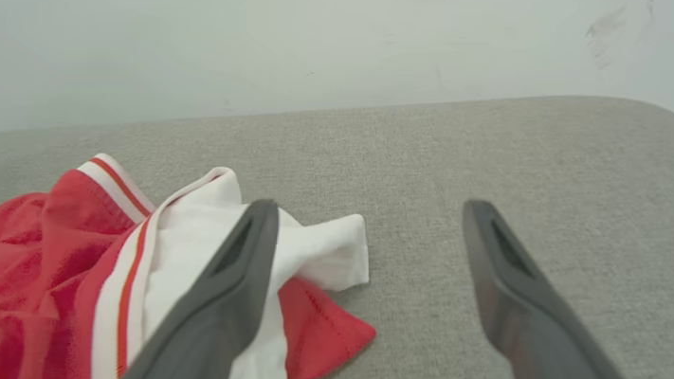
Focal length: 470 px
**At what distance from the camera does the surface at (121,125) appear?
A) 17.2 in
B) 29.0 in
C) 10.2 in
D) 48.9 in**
A

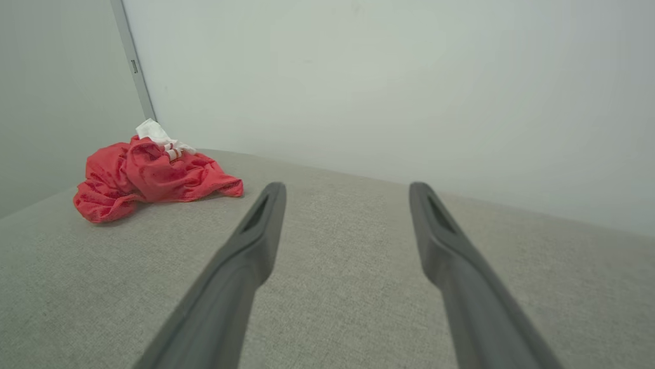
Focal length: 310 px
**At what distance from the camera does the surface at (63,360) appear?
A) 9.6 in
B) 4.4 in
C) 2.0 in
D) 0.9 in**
A

